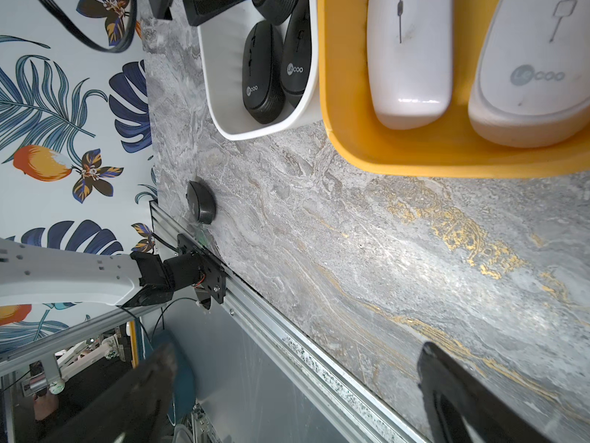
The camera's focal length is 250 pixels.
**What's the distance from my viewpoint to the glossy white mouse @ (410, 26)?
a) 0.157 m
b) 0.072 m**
a) 0.157 m

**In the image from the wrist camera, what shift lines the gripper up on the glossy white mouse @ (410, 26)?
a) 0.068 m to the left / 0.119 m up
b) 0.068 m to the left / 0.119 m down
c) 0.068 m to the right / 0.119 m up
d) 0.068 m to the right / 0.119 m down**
c) 0.068 m to the right / 0.119 m up

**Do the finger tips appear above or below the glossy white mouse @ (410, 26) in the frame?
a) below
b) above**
a) below

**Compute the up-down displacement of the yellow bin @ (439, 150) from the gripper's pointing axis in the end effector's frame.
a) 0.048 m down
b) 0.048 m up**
b) 0.048 m up

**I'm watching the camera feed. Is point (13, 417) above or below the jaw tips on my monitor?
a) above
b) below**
b) below

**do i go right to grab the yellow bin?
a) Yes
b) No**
a) Yes

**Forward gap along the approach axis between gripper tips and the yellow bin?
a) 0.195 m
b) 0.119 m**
b) 0.119 m

